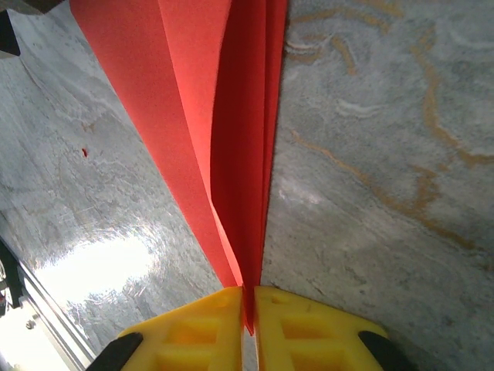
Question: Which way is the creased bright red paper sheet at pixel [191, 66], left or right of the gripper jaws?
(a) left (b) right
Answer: (a) left

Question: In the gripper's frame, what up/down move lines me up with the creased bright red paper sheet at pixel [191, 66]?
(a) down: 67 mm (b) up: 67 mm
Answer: (b) up: 67 mm

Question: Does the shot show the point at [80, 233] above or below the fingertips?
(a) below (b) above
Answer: (b) above

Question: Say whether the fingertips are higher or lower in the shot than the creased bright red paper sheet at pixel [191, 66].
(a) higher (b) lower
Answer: (b) lower

